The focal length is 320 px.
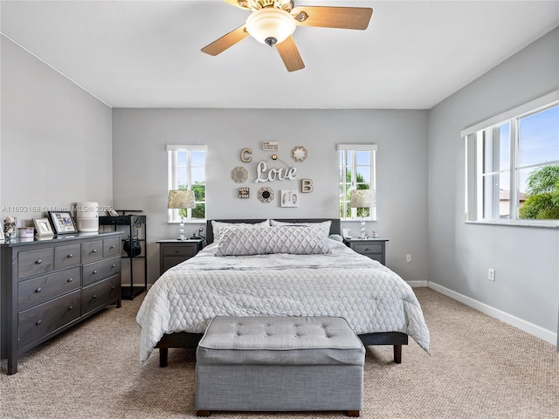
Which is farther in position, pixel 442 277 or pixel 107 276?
pixel 442 277

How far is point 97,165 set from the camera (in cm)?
410

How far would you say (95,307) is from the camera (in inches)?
126

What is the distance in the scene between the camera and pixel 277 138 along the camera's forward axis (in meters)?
4.50

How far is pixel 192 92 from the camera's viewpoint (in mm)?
3861

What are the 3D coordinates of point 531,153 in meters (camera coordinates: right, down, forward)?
(2.33, -0.52, 2.94)

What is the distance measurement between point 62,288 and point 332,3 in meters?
3.13

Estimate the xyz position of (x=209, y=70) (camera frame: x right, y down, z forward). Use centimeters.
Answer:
(-72, -143, 327)

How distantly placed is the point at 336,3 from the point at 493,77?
202 cm

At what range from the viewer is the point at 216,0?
2.20 meters

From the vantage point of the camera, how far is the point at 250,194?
4477 mm

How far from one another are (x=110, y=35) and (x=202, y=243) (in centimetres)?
258

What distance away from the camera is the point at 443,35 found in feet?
8.63

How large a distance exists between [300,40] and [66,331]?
3377mm

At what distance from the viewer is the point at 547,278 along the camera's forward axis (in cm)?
267

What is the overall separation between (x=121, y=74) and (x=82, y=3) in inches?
45.7

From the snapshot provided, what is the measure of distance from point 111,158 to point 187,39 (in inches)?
96.7

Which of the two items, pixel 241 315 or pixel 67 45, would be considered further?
pixel 67 45

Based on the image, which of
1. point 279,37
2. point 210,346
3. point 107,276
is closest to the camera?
point 210,346

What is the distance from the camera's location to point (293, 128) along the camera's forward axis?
451 cm

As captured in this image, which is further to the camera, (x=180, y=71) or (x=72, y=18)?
(x=180, y=71)

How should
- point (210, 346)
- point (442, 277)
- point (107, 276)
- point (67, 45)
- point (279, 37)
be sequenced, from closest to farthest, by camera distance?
1. point (210, 346)
2. point (279, 37)
3. point (67, 45)
4. point (107, 276)
5. point (442, 277)

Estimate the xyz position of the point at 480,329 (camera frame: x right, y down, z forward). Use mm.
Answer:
(1861, 1110, 2939)
